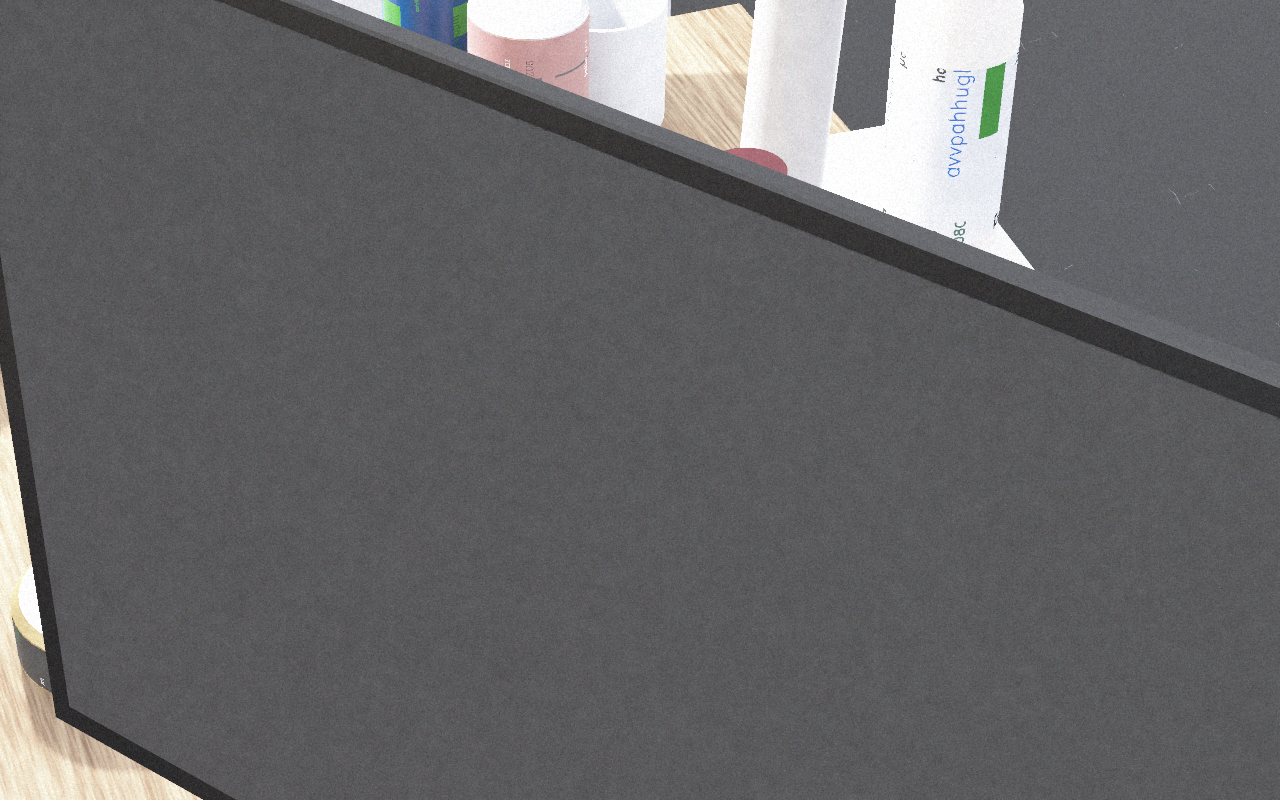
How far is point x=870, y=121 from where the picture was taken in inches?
Approximately 126.2 inches
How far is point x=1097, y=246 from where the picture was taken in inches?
Approximately 118.6 inches
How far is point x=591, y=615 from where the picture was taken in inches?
Approximately 31.4 inches
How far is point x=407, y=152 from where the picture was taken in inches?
Approximately 29.1 inches
